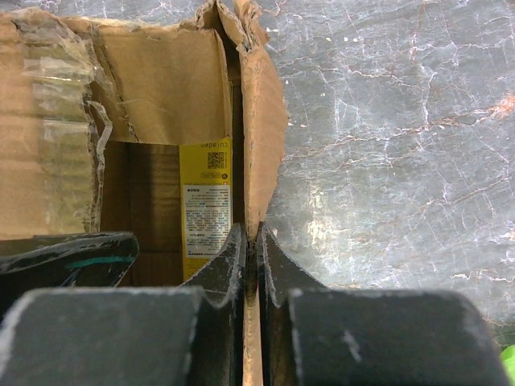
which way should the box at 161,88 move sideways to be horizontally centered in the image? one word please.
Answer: Right
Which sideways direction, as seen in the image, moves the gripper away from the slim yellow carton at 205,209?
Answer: Right
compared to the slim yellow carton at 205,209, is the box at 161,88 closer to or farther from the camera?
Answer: Closer
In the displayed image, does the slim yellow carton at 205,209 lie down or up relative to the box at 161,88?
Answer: Down
